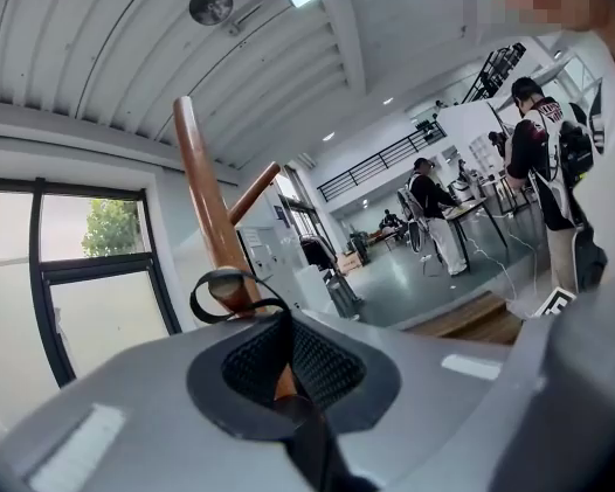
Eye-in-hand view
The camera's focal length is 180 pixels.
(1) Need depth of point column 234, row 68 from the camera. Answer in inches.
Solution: Its depth is about 35.0in.
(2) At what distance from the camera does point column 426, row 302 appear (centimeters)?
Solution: Depth: 208.0cm.
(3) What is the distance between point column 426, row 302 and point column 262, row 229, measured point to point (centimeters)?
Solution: Roughly 220.4cm in a straight line.
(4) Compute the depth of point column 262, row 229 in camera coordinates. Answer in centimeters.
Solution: The depth is 160.9cm.
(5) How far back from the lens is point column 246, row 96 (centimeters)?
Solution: About 121.4cm from the camera.
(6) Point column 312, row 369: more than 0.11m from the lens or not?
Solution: No
